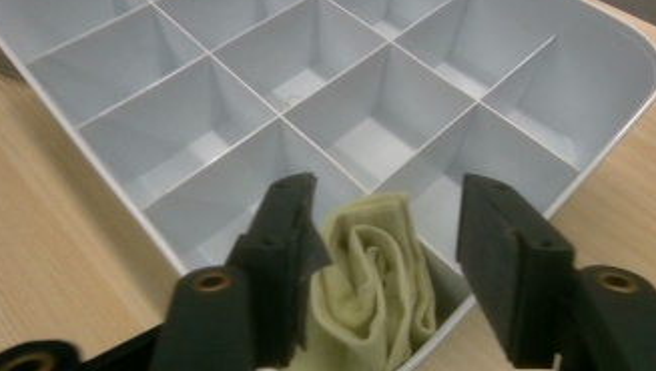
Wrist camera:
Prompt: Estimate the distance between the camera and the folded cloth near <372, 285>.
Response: 0.160m

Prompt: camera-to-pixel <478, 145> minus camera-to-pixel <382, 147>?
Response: -0.036m

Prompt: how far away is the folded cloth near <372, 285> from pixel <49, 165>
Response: 0.226m

